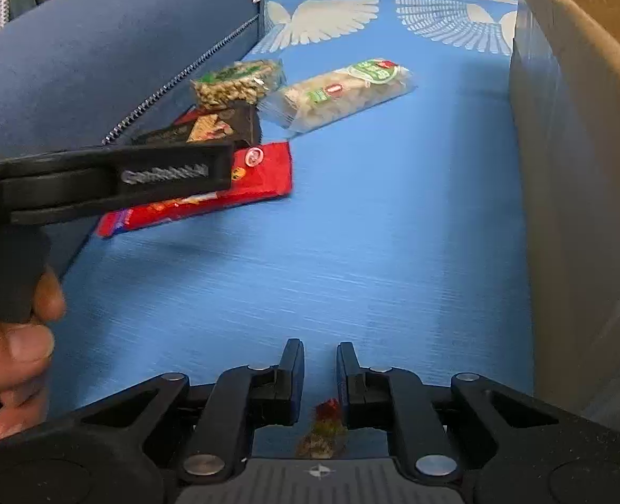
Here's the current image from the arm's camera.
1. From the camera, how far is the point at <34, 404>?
Maybe 12.4 cm.
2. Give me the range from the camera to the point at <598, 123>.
Its depth is about 9.4 cm.
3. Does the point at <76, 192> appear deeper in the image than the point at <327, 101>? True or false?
false
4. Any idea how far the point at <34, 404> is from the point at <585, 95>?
I'd say 23.9 cm.
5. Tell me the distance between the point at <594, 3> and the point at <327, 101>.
Looks like 25.0 cm.
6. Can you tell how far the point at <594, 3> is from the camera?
Depth: 21.2 cm.
